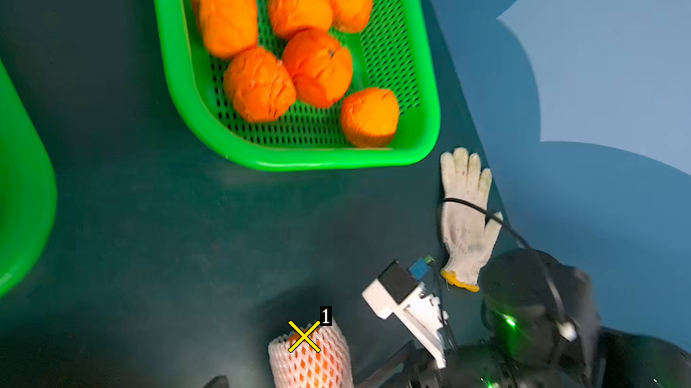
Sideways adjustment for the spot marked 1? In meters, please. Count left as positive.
0.074
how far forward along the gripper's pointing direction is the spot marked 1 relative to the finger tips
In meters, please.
0.134
